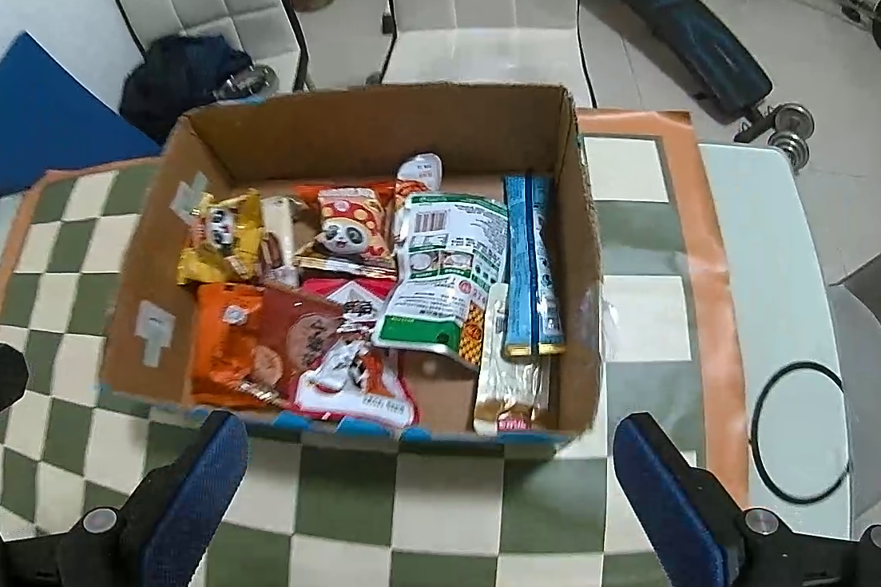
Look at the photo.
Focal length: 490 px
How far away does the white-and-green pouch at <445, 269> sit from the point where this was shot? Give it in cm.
35.8 cm
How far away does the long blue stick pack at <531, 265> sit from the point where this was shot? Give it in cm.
35.7 cm
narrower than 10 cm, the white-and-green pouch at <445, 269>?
Yes
